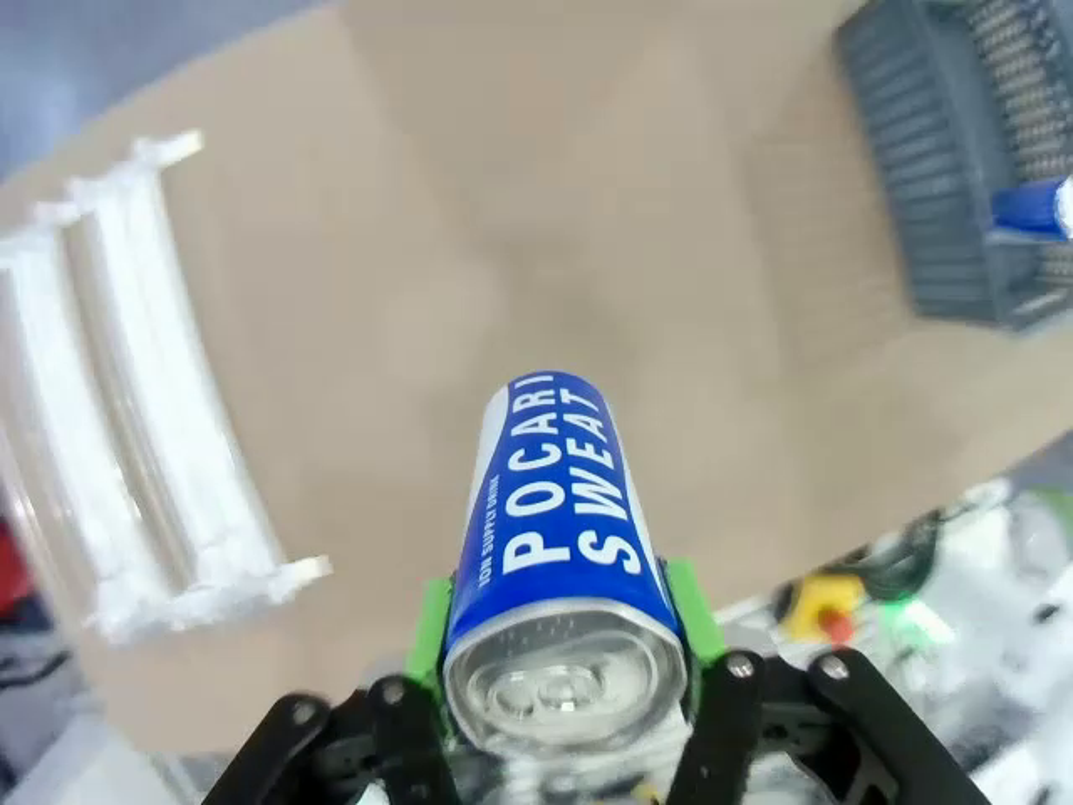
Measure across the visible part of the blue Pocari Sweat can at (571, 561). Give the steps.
True size ≈ 4.6 cm
Edges: (458, 571), (654, 555)
Apparent size = √((654 - 458)² + (571 - 555)²) = 197 px
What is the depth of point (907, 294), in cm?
46.8
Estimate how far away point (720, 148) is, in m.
0.436
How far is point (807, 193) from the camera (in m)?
0.448
